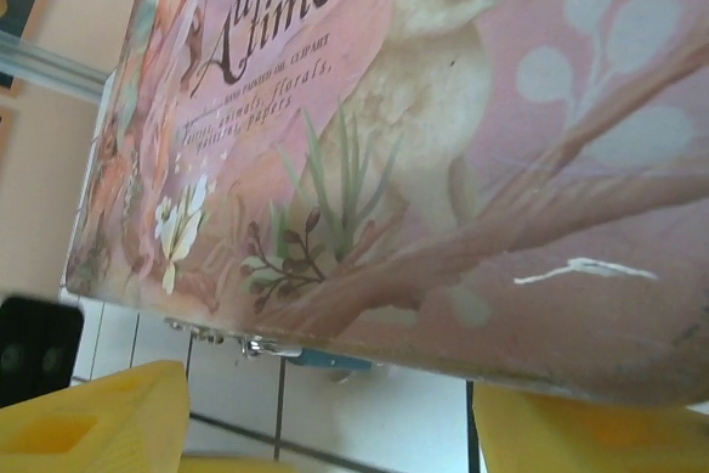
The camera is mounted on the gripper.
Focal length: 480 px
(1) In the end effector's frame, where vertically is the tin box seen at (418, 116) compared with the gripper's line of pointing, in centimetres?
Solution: 5.1 cm up
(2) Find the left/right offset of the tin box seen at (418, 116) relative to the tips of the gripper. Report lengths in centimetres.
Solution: 1.3 cm to the right
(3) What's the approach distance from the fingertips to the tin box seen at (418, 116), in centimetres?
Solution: approx. 0.6 cm
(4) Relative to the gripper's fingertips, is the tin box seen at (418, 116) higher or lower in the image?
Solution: higher
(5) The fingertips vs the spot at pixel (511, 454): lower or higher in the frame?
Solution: higher
